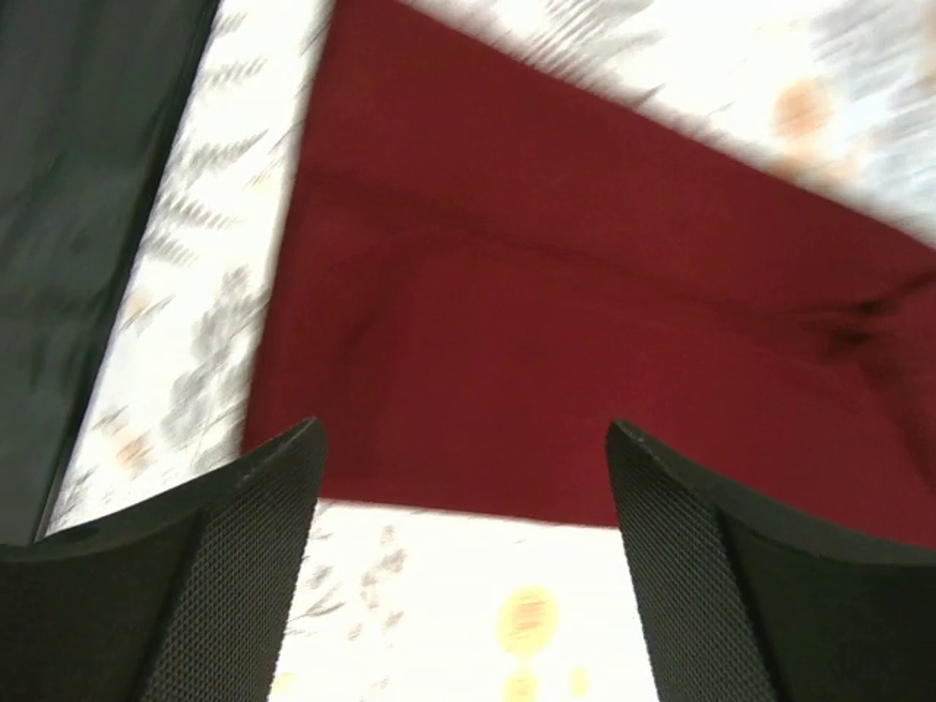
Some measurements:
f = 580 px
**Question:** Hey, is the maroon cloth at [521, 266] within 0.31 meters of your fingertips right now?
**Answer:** Yes.

